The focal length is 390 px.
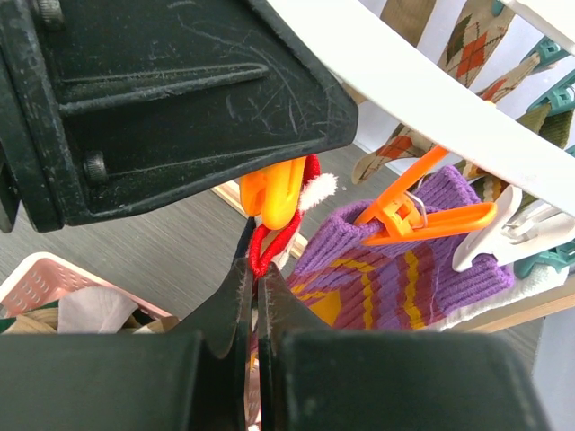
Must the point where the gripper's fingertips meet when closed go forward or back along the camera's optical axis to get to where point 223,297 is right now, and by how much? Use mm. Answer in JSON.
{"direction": "back", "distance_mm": 47}

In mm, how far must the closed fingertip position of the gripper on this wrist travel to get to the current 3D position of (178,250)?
403

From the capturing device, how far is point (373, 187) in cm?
69.5

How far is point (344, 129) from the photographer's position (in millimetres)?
113

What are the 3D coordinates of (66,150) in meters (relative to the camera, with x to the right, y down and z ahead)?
(-0.041, -0.012, 0.069)

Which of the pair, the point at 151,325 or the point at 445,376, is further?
the point at 151,325

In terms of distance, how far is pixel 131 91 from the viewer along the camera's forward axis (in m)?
0.075

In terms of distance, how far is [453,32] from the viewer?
0.447 m

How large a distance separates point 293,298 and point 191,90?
5.7 cm

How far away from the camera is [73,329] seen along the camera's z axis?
0.335 meters

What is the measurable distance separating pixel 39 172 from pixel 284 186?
2.63 inches

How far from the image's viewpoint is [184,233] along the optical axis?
0.542 metres

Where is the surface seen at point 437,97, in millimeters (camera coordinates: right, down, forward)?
(40, -31, 106)

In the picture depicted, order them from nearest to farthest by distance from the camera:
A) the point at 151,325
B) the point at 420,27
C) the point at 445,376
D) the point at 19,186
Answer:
the point at 445,376 → the point at 19,186 → the point at 151,325 → the point at 420,27

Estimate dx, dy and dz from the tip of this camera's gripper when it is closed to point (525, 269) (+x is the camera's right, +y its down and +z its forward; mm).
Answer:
(144, 10, 73)

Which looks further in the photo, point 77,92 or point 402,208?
point 402,208

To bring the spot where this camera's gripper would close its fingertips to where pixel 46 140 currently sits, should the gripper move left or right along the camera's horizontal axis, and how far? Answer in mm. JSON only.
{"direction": "left", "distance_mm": 29}

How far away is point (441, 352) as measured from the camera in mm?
34

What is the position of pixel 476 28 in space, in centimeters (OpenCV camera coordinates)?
(19.6, -19.5, 41.7)

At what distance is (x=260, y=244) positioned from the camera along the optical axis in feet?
0.455

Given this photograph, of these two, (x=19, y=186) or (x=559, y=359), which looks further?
(x=559, y=359)

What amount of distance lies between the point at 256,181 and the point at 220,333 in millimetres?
57

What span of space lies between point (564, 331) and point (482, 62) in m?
0.479

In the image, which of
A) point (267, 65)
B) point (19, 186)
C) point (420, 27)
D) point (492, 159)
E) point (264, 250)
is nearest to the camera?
point (19, 186)

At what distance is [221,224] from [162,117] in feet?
1.603

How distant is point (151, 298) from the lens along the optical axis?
0.483m

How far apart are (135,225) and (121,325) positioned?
0.218 m
